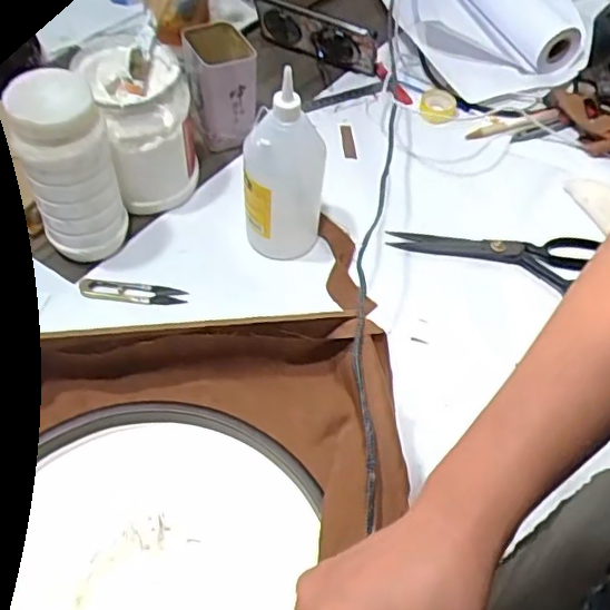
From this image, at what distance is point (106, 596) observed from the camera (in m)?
0.440

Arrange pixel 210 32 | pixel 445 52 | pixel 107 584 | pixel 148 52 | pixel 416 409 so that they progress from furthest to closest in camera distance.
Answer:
1. pixel 445 52
2. pixel 210 32
3. pixel 148 52
4. pixel 416 409
5. pixel 107 584

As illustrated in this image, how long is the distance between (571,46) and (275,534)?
2.946ft

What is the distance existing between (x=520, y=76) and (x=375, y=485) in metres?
0.827

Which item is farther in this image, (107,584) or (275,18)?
(275,18)

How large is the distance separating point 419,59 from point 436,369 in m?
0.588

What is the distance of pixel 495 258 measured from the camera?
2.402ft

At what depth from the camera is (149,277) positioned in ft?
2.288

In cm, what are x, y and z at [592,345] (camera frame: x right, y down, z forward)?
(14.4, 2.0, 32.5)

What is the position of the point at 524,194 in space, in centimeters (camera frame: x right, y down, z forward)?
(28.2, -14.2, 83.2)

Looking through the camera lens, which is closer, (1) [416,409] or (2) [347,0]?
(1) [416,409]

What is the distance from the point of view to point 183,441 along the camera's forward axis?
0.486 metres

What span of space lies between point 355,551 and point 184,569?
0.589ft

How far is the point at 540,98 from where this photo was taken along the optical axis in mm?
960

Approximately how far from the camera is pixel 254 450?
0.484 m

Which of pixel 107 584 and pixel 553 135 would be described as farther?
pixel 553 135

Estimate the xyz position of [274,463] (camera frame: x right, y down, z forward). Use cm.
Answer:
(-2.3, 11.7, 48.0)

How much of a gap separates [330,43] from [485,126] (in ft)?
0.834

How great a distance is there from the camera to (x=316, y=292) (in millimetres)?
715

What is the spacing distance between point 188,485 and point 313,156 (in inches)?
13.22

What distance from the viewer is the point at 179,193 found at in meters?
0.746

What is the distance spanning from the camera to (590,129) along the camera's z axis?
897 mm

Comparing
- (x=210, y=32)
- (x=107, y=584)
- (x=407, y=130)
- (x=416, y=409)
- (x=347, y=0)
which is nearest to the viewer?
(x=107, y=584)
